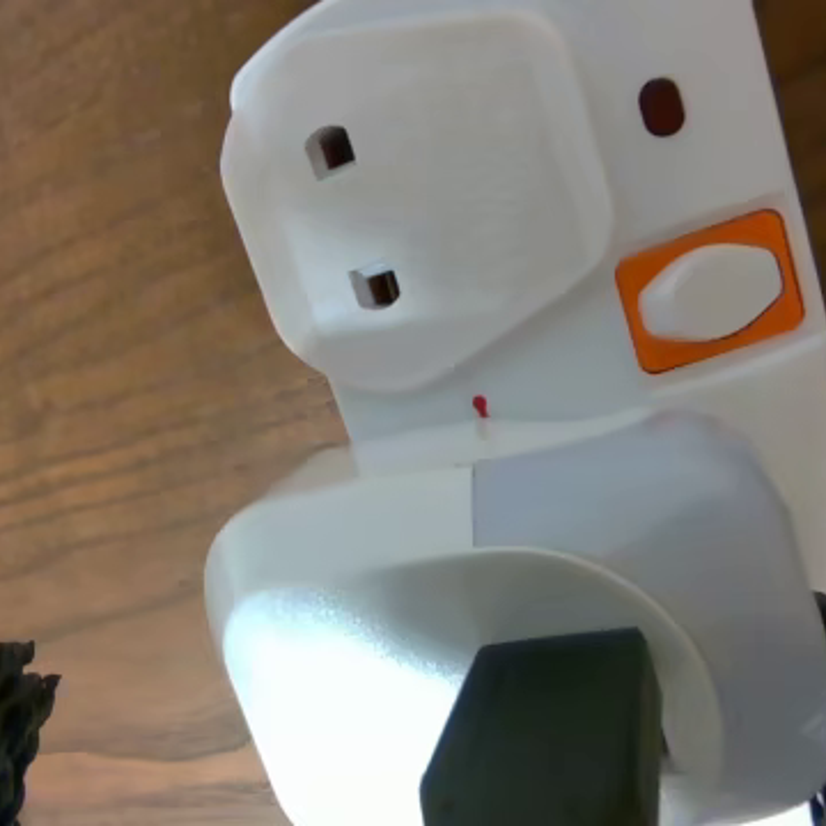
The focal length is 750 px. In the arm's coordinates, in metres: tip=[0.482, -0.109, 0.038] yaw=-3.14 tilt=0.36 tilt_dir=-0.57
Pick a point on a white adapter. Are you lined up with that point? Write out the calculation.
White adapter: pixel (510, 180)
Going straight down, the gripper lands at: (372, 682)
Error right in the image ≈ 0.012 m
Error up in the image ≈ 0.062 m
Image right, in the arm's axes = (cos(yaw), sin(yaw)) = (cos(-3.14), sin(-3.14)) = (-1.000, -0.002)
Image up, in the arm's axes = (-sin(yaw), cos(yaw)) = (0.002, -1.000)
Move = error right · image right + error up · image up = 0.012 · (-1.000, -0.002) + 0.062 · (0.002, -1.000) = (-0.012, -0.062) m
Goal = tip + move = (0.482, -0.109) + (-0.012, -0.062) = (0.470, -0.171) m
Length of the move = √((-0.012)² + (-0.062)²) = 0.063 m
Lined up (within 0.02 m)? 0.063 ≥ 0.02, so no
